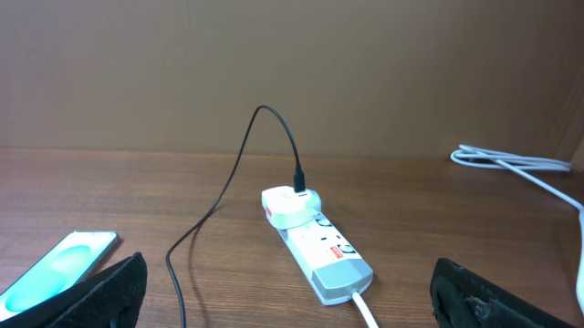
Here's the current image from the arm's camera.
the point at <519, 203> camera depth (millimeters): 478
distance from camera to the point at <248, 130> (millimeters): 627
the point at <67, 179>/the point at <130, 231> farther from lens: point at <67, 179>
